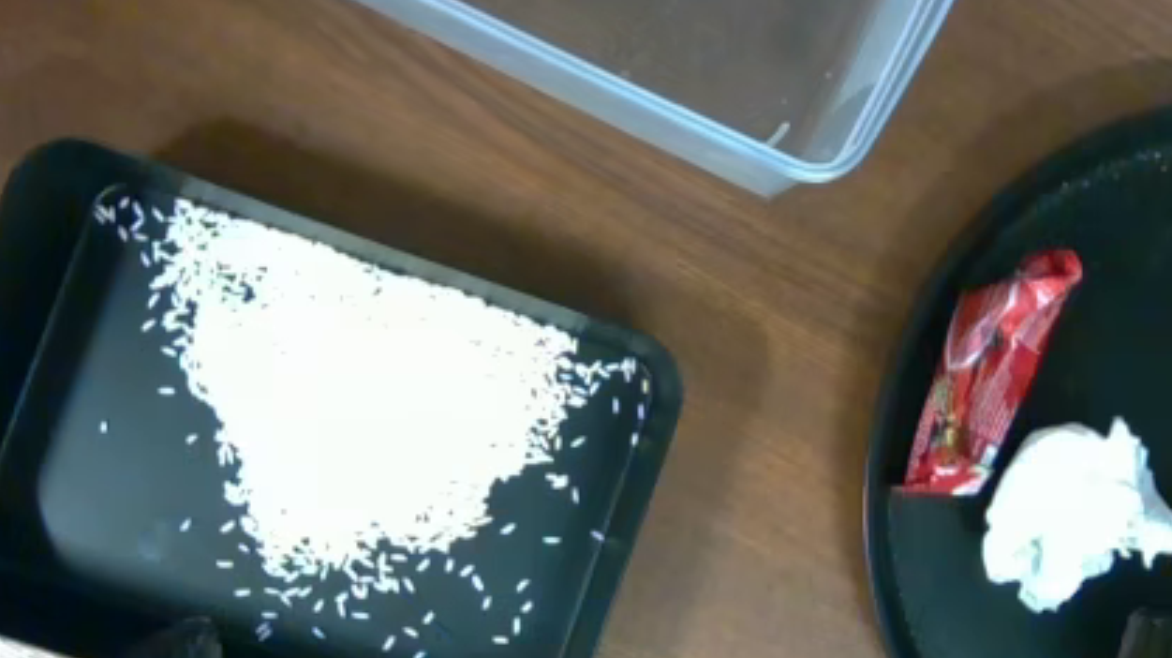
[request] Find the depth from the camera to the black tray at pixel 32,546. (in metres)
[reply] Roughly 0.372 meters from the viewpoint.
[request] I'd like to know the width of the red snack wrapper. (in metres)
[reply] Around 0.038 meters, I'd say.
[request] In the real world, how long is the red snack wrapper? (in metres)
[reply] Looks like 0.106 meters.
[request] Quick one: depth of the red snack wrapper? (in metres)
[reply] The red snack wrapper sits about 0.369 meters away.
